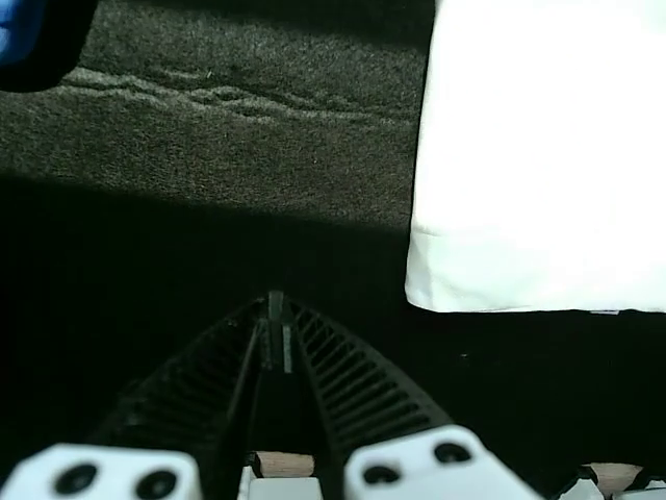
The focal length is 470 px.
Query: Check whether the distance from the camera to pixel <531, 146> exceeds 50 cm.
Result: no
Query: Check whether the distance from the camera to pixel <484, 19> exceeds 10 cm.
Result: yes
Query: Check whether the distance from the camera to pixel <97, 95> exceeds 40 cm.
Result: no
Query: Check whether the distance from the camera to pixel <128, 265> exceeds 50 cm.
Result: no
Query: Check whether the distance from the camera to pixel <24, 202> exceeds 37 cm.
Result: no
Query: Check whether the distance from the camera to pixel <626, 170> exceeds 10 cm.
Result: yes
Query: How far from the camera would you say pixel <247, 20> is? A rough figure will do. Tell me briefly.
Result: Approximately 20 cm.
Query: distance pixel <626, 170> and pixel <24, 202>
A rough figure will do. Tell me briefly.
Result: Best guess: 28 cm.
